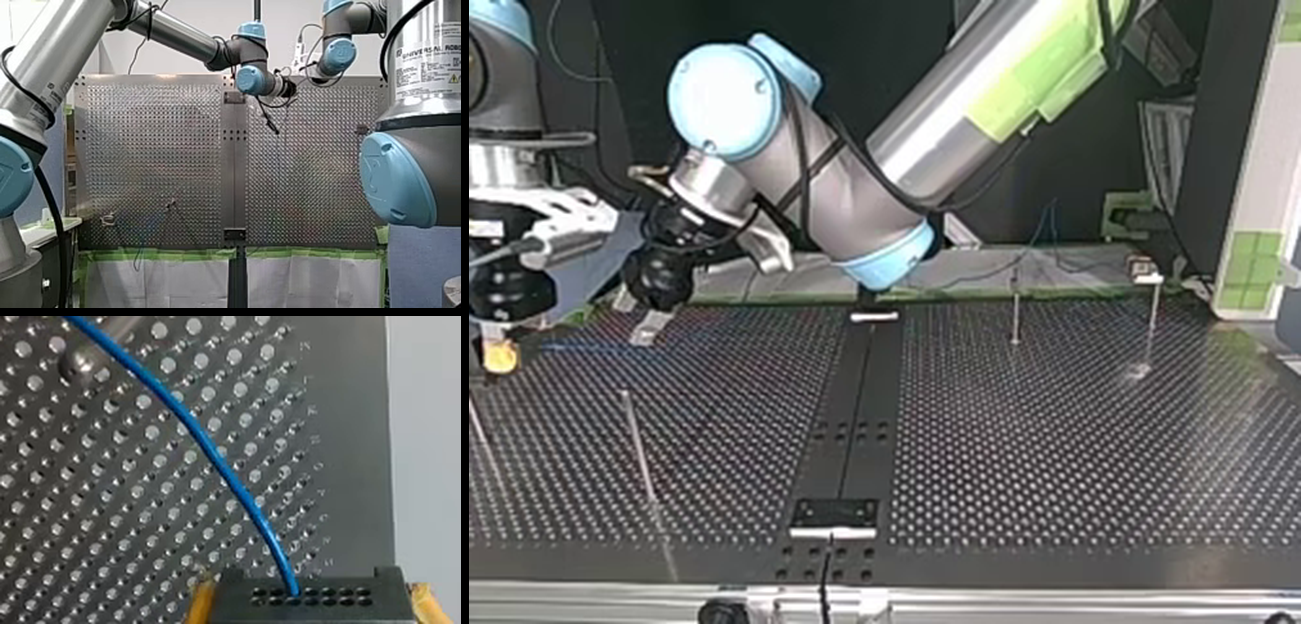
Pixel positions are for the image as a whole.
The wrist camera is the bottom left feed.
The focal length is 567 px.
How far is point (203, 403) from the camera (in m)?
0.357
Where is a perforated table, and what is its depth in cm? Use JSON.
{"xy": [39, 564], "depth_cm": 40.8}
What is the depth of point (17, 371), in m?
0.341
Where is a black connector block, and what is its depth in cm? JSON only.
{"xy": [314, 611], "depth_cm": 11.4}
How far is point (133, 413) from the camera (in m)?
0.357
